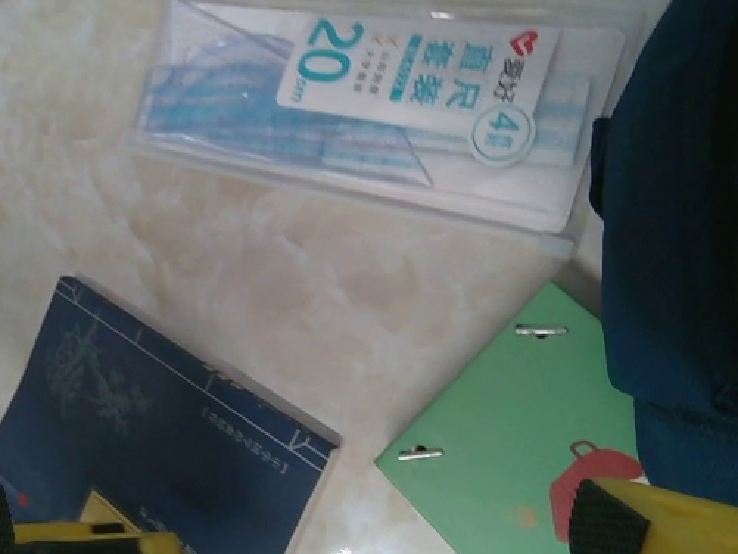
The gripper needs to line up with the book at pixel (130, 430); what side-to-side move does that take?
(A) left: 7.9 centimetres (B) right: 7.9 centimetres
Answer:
(A) left: 7.9 centimetres
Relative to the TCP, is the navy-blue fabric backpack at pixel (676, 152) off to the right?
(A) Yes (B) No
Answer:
(A) Yes
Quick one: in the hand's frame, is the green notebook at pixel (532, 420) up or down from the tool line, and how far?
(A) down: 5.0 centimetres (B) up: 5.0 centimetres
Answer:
(A) down: 5.0 centimetres
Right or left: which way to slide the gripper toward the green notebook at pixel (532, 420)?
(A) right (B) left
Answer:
(A) right
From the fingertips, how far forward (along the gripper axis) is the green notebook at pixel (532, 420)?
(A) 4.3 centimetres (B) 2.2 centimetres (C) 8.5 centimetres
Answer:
(C) 8.5 centimetres
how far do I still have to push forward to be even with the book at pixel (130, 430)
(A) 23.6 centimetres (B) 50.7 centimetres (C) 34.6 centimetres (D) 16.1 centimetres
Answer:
(D) 16.1 centimetres
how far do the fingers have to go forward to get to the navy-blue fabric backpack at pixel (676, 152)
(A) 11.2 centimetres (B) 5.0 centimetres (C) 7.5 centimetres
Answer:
(C) 7.5 centimetres
